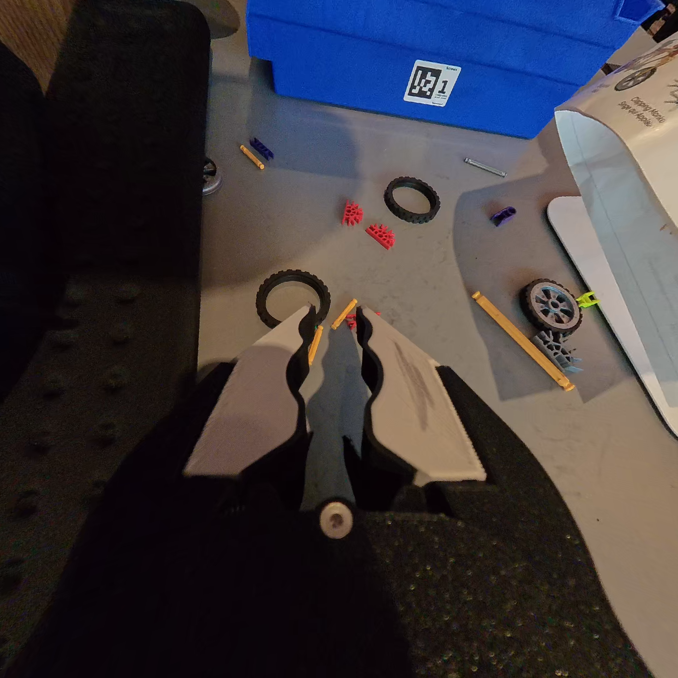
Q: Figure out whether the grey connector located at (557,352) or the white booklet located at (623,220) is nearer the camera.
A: white booklet
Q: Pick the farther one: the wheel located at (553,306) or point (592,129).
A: wheel located at (553,306)
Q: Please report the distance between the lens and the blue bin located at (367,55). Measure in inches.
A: 8.9
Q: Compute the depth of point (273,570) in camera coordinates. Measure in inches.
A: 1.8
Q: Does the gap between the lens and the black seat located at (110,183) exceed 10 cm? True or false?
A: true
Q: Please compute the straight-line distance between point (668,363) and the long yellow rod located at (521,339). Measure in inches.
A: 2.6
